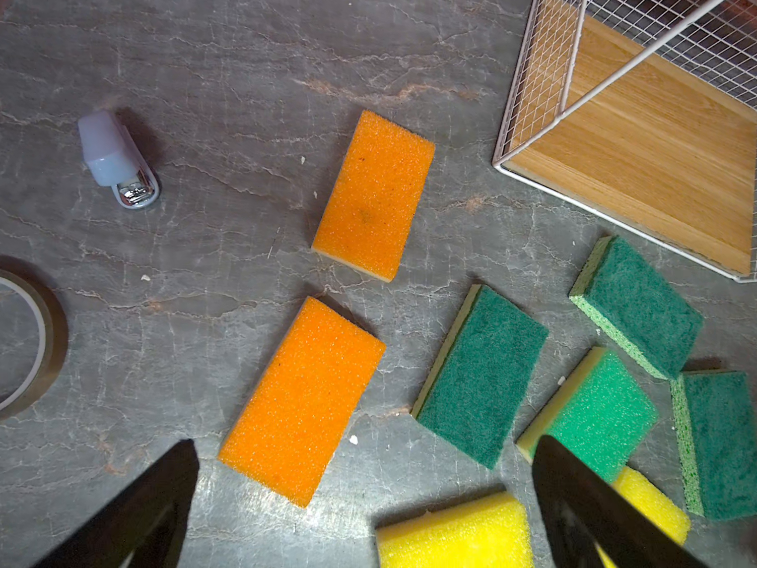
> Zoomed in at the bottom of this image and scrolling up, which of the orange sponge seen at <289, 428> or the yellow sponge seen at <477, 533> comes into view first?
the yellow sponge
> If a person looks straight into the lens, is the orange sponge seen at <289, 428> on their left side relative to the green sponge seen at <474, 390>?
no
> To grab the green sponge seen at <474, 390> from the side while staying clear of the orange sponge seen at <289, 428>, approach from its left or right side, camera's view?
right
